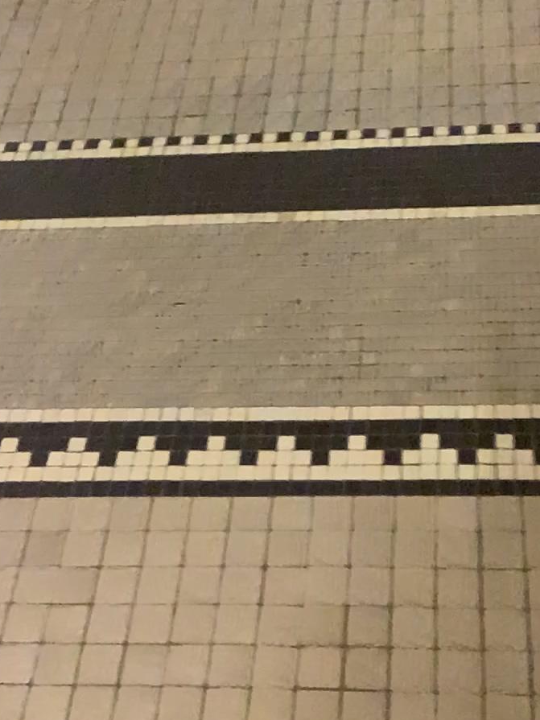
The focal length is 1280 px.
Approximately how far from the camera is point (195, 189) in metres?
1.74

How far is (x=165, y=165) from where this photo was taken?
1771 mm

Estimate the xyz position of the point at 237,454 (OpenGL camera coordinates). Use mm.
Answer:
(-35, -104, -1433)

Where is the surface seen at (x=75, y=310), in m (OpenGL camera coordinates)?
(-0.24, 0.06, -1.61)

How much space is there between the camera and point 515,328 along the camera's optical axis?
1492mm

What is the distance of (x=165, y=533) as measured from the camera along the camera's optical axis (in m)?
1.39

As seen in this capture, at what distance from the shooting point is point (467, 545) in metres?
1.32

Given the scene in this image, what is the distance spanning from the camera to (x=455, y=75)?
1815 mm

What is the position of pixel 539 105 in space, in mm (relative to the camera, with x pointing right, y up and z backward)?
(375, 354, -1752)

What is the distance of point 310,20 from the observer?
1.94 metres

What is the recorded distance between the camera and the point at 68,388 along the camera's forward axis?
60.0 inches

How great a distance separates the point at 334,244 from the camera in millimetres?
1632
